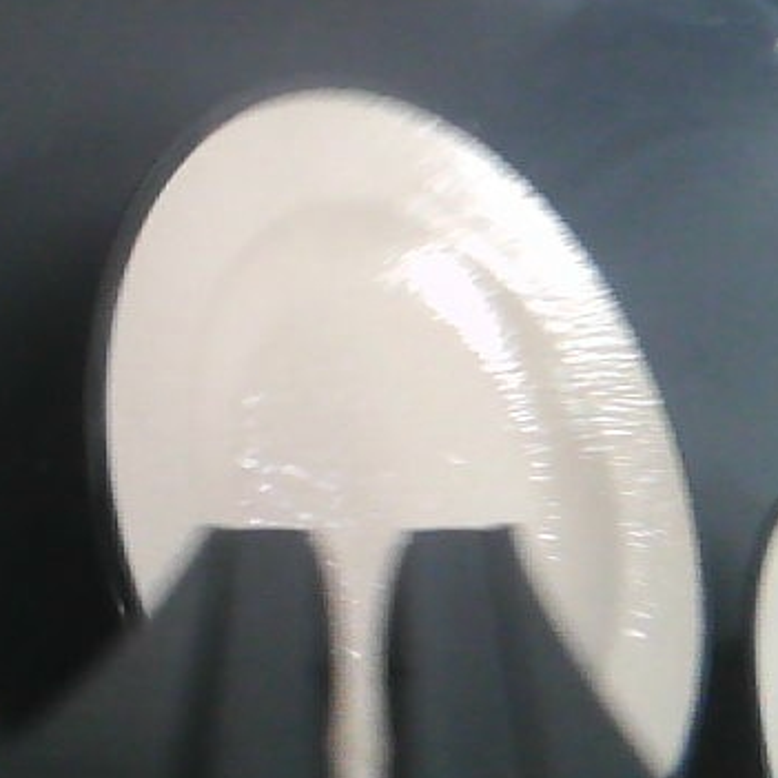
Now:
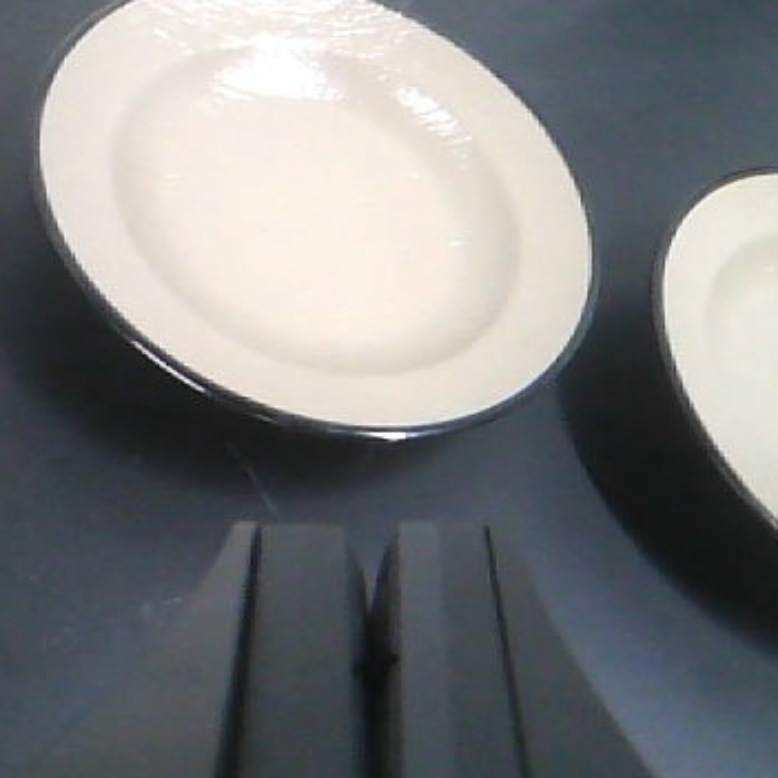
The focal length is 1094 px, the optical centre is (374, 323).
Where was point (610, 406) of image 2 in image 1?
hidden
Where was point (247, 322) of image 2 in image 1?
hidden
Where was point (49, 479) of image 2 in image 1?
out of view
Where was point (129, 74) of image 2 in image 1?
[247, 257]
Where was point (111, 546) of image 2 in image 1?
out of view
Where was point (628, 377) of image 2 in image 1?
hidden
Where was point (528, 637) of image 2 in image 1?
on the gripper
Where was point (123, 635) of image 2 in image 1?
out of view
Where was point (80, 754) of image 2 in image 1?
on the gripper
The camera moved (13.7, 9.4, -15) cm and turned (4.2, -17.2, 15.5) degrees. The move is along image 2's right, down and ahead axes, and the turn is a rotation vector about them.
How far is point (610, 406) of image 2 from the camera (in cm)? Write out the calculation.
Same point in image 1: hidden, so can't triangulate
Estimated depth ≈ 47.0 cm
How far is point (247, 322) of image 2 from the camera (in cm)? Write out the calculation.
Same point in image 1: hidden, so can't triangulate
Estimated depth ≈ 37.9 cm
